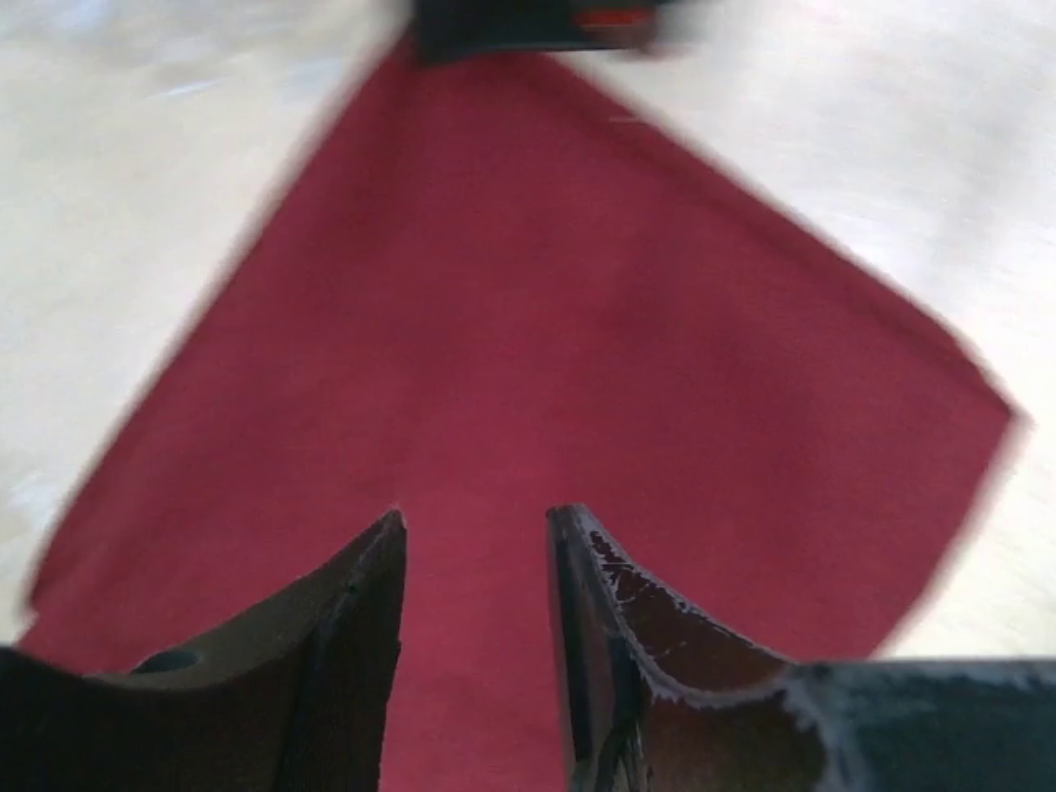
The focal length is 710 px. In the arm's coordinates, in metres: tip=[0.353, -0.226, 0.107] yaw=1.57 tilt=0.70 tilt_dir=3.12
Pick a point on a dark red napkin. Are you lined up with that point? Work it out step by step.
Dark red napkin: pixel (525, 325)
Where the gripper would land if it went straight down: (494, 442)
Gap right in the picture: about 0.010 m
Gap up in the picture: about 0.039 m
Picture right, in the arm's axes = (cos(yaw), sin(yaw)) = (cos(1.57), sin(1.57)) = (0.001, 1.000)
Picture up, in the arm's axes = (-sin(yaw), cos(yaw)) = (-1.000, 0.001)
Move = gap right * picture right + gap up * picture up = 0.010 * (0.001, 1.000) + 0.039 * (-1.000, 0.001) = (-0.039, 0.010) m
New position = tip + move = (0.353, -0.226) + (-0.039, 0.010) = (0.314, -0.216) m
Distance to move = sqrt((-0.039)^2 + 0.010^2) = 0.040 m
Lined up (within 0.02 m)? 0.040 >= 0.02, so no
